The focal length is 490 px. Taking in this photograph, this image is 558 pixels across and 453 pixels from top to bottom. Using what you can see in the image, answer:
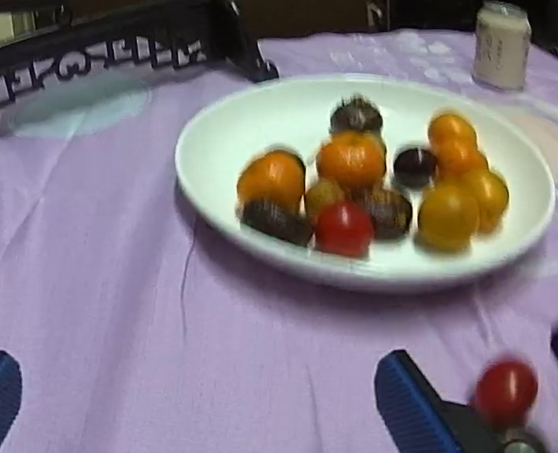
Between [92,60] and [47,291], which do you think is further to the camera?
[92,60]

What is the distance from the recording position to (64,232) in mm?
294

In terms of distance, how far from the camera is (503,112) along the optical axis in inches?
17.34

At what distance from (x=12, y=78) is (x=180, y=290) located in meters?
0.31

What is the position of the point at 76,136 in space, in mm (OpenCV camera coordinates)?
(-188, -86, 420)

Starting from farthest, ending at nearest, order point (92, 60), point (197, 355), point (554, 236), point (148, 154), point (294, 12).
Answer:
point (294, 12) → point (92, 60) → point (148, 154) → point (554, 236) → point (197, 355)

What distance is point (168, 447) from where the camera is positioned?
0.18m

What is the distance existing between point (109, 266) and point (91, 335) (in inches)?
2.10

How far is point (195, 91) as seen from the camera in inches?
19.35

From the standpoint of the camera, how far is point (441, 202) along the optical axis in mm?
255

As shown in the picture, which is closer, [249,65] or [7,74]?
[7,74]

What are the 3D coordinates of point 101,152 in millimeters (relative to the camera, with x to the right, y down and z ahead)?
(-149, -64, 389)

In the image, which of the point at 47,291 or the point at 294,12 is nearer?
the point at 47,291

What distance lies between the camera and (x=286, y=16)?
3.666ft

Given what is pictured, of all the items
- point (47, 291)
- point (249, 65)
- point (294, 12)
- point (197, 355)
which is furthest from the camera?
point (294, 12)

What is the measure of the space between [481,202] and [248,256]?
0.461 feet

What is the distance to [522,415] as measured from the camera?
0.566 feet

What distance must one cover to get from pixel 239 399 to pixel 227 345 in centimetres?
3.1

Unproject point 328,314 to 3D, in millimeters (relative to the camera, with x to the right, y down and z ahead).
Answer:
(26, 44, 241)

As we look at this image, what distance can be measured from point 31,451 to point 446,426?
170mm

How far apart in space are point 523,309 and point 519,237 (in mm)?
41

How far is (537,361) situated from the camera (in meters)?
0.21

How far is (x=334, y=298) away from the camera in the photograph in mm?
250
